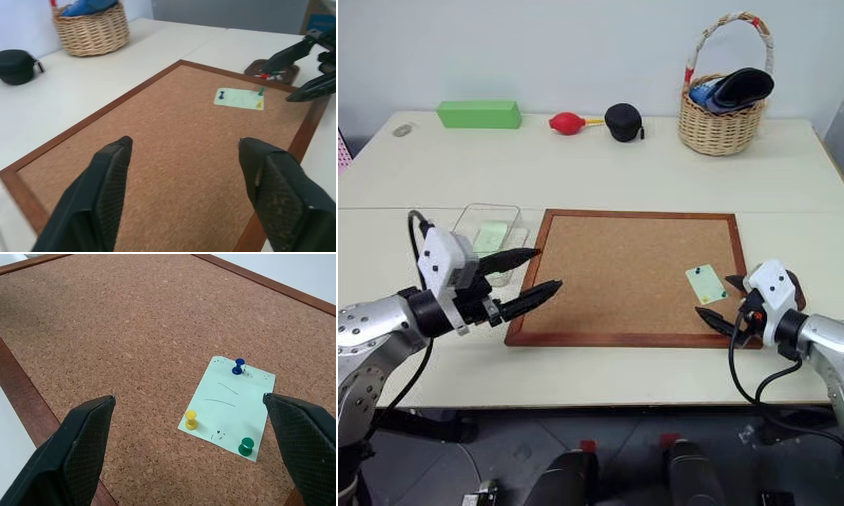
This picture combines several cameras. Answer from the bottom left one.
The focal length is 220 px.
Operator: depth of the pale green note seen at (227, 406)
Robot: about 14.9 centimetres
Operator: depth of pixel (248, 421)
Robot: about 14.3 centimetres
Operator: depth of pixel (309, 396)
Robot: about 15.8 centimetres
